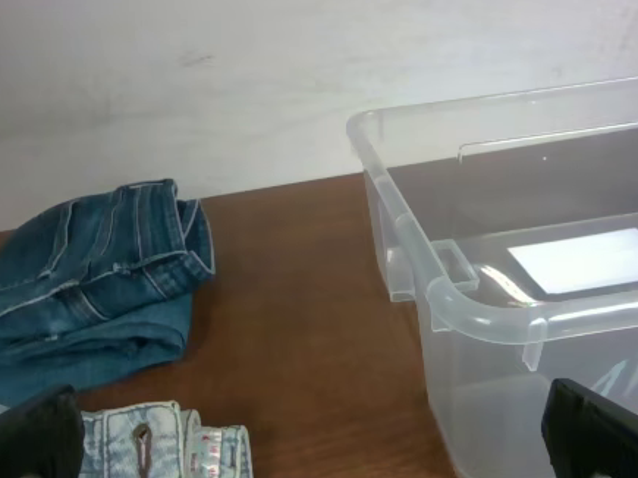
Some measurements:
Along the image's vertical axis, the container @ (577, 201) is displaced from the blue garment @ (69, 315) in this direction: up.
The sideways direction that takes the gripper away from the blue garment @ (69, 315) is right.
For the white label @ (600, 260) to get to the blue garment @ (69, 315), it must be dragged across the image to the left.
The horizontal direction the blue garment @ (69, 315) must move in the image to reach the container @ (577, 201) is right.
